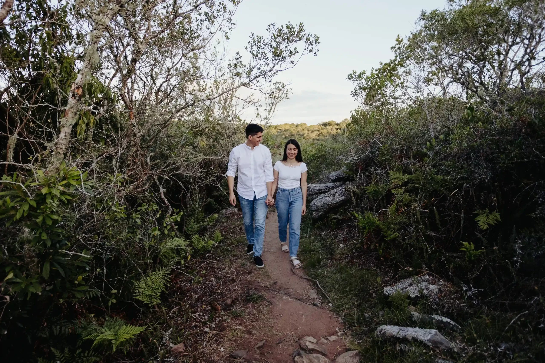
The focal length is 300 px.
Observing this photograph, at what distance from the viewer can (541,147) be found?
3279mm

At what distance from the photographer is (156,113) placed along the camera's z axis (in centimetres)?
516

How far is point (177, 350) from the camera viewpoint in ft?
10.8

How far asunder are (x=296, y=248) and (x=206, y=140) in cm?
438

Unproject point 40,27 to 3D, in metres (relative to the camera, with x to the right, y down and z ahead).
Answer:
(-3.22, -2.14, 4.10)

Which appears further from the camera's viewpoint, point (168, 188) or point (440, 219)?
point (168, 188)

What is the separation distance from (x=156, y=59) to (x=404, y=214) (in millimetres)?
4792

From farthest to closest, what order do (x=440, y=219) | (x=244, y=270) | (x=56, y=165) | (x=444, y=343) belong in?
1. (x=244, y=270)
2. (x=440, y=219)
3. (x=56, y=165)
4. (x=444, y=343)

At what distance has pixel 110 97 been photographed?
475 cm

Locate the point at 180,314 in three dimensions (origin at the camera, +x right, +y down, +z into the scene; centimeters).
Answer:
(-123, 178, 393)

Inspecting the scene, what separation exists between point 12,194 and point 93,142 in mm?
2444

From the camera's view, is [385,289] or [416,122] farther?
[416,122]

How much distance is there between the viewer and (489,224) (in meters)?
3.70

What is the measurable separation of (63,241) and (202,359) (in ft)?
6.16

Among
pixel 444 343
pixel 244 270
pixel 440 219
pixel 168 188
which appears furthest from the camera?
pixel 168 188

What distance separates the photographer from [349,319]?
362 centimetres

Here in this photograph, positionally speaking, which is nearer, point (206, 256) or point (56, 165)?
point (56, 165)

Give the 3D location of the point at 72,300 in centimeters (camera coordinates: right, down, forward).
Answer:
(-223, 134, 330)

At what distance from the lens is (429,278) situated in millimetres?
3602

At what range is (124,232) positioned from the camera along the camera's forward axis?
13.2 ft

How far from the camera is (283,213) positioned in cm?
506

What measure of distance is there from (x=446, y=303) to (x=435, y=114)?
4.52m

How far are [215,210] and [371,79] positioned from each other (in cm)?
685
